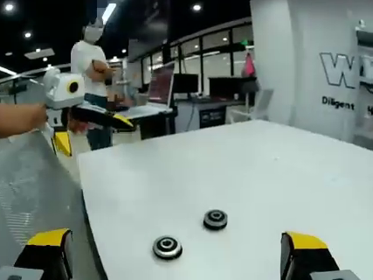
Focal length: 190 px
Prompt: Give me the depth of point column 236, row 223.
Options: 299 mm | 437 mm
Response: 299 mm

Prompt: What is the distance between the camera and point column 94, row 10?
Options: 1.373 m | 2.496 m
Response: 2.496 m

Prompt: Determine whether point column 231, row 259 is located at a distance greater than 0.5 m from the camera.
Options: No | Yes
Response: No

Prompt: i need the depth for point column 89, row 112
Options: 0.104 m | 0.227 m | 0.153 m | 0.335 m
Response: 0.335 m

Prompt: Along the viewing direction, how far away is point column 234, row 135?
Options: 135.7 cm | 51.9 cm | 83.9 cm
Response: 83.9 cm

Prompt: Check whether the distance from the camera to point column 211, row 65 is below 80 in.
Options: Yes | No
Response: No

